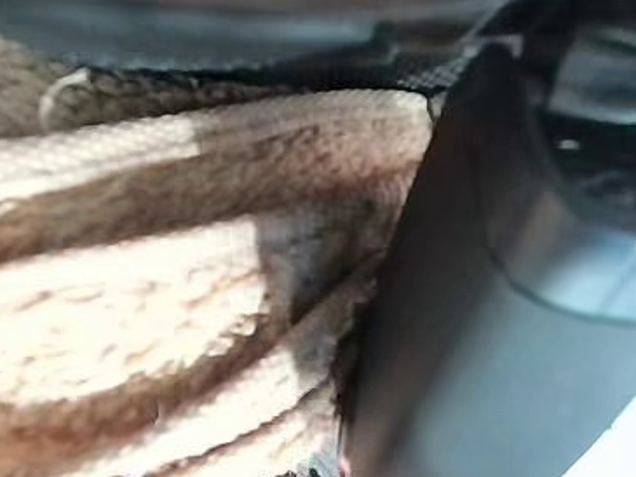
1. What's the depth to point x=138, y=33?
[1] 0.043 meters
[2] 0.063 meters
[2]
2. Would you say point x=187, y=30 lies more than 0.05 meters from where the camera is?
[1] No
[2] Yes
[2]
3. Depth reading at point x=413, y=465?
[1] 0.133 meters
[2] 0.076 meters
[2]
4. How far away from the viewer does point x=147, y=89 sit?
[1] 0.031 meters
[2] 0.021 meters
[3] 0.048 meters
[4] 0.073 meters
[4]
